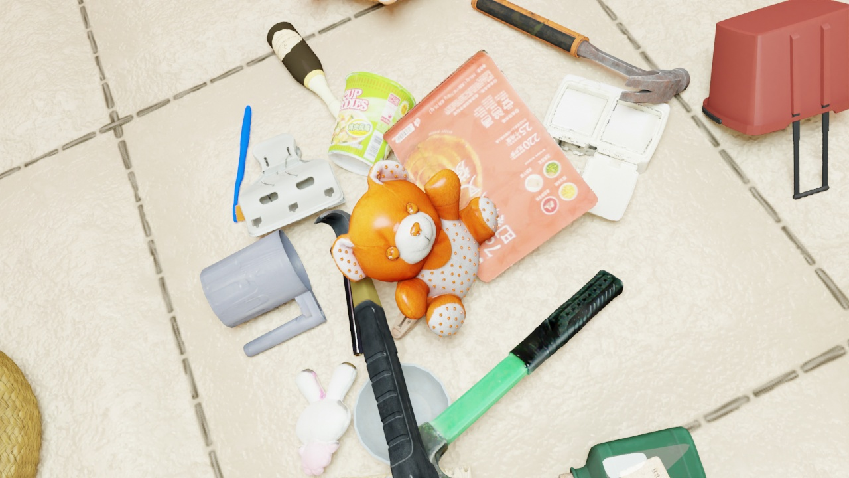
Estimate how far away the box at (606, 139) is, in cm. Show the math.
Edges: (661, 103), (614, 221)
Actual size across the view ~ 15.7 cm
Apparent size = sqrt((661 - 614)**2 + (221 - 103)**2) = 127 px
Focal length ~ 610 px
Depth = focal length * actual size / apparent size = 610 * 15.7 / 127 = 75.4 cm
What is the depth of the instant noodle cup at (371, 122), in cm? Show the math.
Edges: (387, 78), (342, 168)
Actual size across the view ~ 13.0 cm
Apparent size = sqrt((387 - 342)**2 + (168 - 78)**2) = 101 px
Depth = focal length * actual size / apparent size = 610 * 13.0 / 101 = 78.5 cm
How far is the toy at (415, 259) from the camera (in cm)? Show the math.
Edges: (458, 176), (396, 301)
Actual size across the view ~ 14.5 cm
Apparent size = sqrt((458 - 396)**2 + (301 - 176)**2) = 140 px
Depth = focal length * actual size / apparent size = 610 * 14.5 / 140 = 63.2 cm
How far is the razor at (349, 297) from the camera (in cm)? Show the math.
Edges: (340, 248), (353, 354)
Actual size across the view ~ 12.9 cm
Apparent size = sqrt((353 - 340)**2 + (354 - 248)**2) = 107 px
Depth = focal length * actual size / apparent size = 610 * 12.9 / 107 = 73.5 cm
